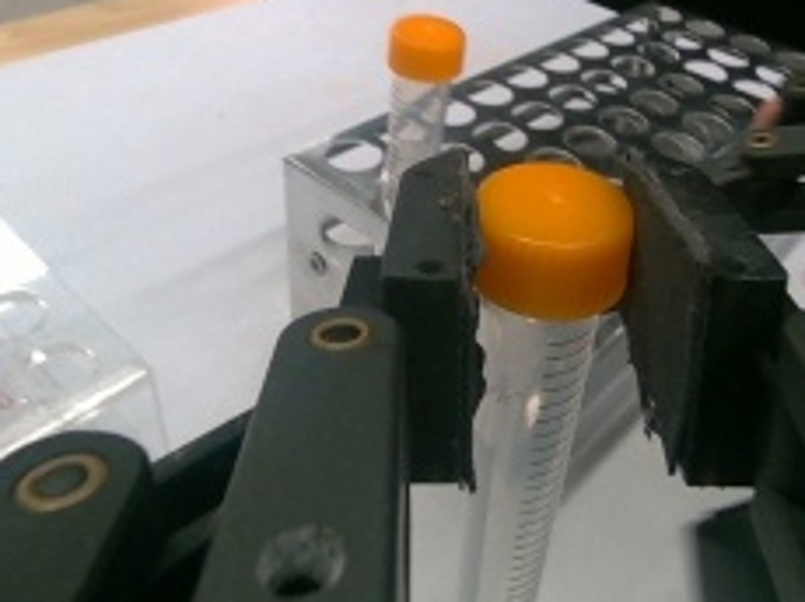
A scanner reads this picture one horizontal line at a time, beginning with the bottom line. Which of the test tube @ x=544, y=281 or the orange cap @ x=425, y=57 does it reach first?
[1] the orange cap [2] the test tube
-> 2
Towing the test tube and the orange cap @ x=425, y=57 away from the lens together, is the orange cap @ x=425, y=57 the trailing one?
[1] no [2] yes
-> 1
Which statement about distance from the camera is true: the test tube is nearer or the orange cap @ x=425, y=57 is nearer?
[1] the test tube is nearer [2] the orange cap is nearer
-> 1
